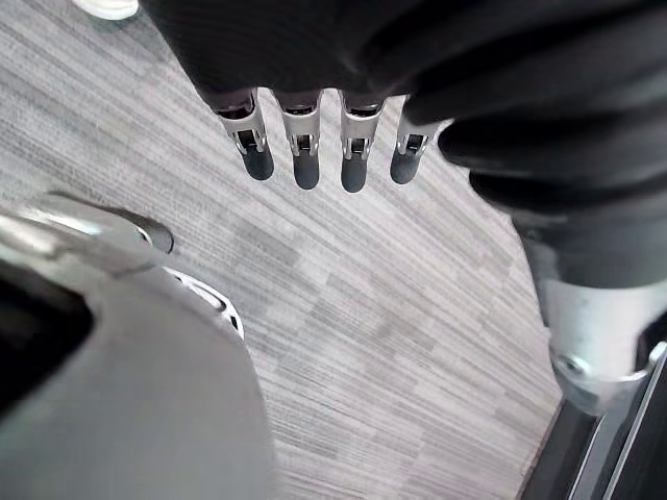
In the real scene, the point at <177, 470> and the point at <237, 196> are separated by 19.8 inches, point to point.
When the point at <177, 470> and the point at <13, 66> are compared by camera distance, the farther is the point at <13, 66>.
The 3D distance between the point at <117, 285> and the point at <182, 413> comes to 3.2 inches.
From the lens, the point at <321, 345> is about 25.8 inches away.
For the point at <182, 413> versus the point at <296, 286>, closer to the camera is the point at <182, 413>.
